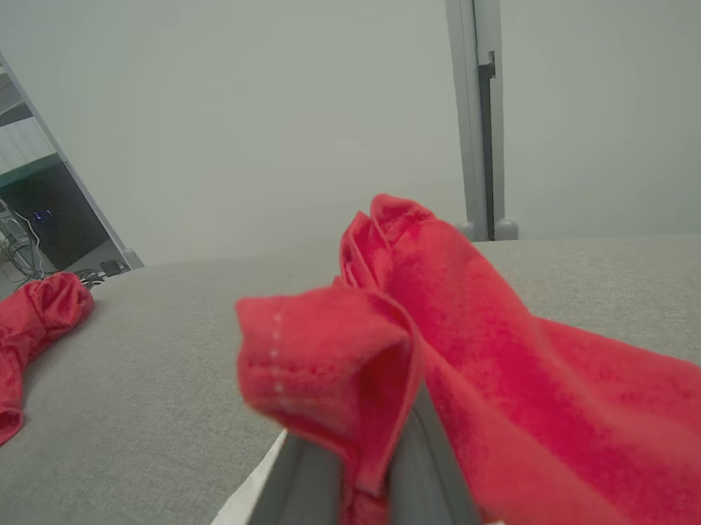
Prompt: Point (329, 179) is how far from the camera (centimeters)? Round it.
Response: I'd say 71 centimeters.

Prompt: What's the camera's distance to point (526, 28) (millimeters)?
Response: Maybe 487 millimeters.

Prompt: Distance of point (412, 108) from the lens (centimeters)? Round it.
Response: Approximately 59 centimeters.

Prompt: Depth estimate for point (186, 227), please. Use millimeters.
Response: It's about 925 millimeters away.

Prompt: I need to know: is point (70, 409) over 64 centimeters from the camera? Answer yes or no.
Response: no

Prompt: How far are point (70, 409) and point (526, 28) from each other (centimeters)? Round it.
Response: The distance is about 66 centimeters.

